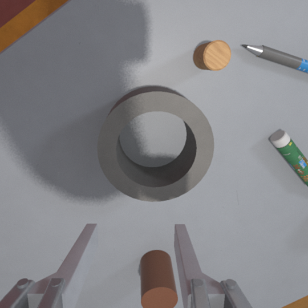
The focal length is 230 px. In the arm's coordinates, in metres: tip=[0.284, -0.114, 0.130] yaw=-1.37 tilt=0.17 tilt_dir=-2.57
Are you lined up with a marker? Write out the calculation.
Marker: pixel (297, 161)
Spot straight below the gripper: (136, 187)
Gap right in the picture ≈ 0.185 m
Gap up in the picture ≈ 0.013 m
Picture right, in the arm's axes = (cos(yaw), sin(yaw)) = (cos(-1.37), sin(-1.37)) = (0.199, -0.980)
Picture up, in the arm's axes = (-sin(yaw), cos(yaw)) = (0.980, 0.199)
Move = gap right * picture right + gap up * picture up = 0.185 * (0.199, -0.980) + 0.013 * (0.980, 0.199) = (0.050, -0.179) m
Goal = tip + move = (0.284, -0.114) + (0.050, -0.179) = (0.334, -0.293) m
Length of the move = sqrt(0.050^2 + (-0.179)^2) = 0.186 m
Lined up (within 0.02 m)? 0.186 >= 0.02, so no
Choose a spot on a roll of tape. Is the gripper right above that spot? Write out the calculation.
Roll of tape: pixel (167, 174)
Spot straight below the gripper: (136, 187)
Gap right in the picture ≈ 0.033 m
Gap up in the picture ≈ 0.003 m
Picture right, in the arm's axes = (cos(yaw), sin(yaw)) = (cos(-1.37), sin(-1.37)) = (0.199, -0.980)
Picture up, in the arm's axes = (-sin(yaw), cos(yaw)) = (0.980, 0.199)
Move = gap right * picture right + gap up * picture up = 0.033 * (0.199, -0.980) + 0.003 * (0.980, 0.199) = (0.010, -0.032) m
Goal = tip + move = (0.284, -0.114) + (0.010, -0.032) = (0.294, -0.146) m
Length of the move = sqrt(0.010^2 + (-0.032)^2) = 0.034 m
Lined up (within 0.02 m)? 0.034 >= 0.02, so no
